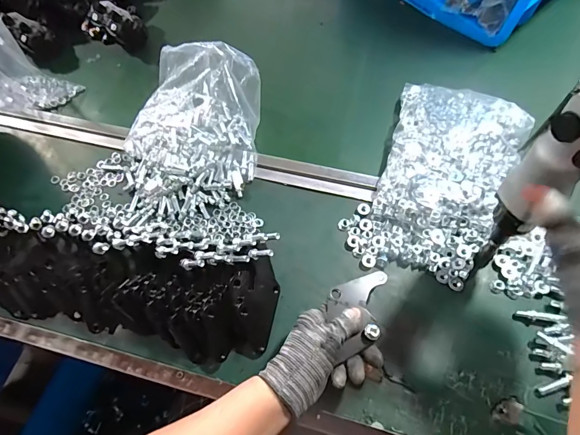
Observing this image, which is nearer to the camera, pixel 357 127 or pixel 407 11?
pixel 357 127

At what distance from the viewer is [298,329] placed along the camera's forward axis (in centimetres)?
37.9

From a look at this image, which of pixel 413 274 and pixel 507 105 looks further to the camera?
pixel 507 105

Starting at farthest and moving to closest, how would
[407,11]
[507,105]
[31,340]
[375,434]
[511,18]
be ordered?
[407,11] > [511,18] > [507,105] > [31,340] > [375,434]

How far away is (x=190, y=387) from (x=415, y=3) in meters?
0.737

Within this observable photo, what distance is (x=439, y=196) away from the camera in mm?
470

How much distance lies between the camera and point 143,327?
1.415 feet

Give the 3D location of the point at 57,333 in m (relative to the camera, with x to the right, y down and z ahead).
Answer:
(-0.289, 0.145, 0.461)

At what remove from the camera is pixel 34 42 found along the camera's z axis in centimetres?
65.2

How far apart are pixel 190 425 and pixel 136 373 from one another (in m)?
0.129

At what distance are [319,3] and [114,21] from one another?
1.262 feet

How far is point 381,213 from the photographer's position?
491 mm

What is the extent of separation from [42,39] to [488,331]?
835mm

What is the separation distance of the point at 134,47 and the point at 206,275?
48.0cm

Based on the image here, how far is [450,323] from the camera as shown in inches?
17.35

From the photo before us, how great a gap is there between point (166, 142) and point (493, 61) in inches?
21.35

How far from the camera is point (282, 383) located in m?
0.345

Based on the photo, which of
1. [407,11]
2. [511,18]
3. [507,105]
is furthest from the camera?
[407,11]

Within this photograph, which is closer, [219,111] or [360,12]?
[219,111]

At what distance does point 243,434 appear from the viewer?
33.4cm

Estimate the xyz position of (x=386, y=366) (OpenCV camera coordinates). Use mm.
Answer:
(111, 170, 424)

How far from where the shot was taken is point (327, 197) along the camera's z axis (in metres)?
0.517

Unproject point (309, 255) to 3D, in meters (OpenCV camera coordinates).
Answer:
(0.025, 0.050, 0.487)
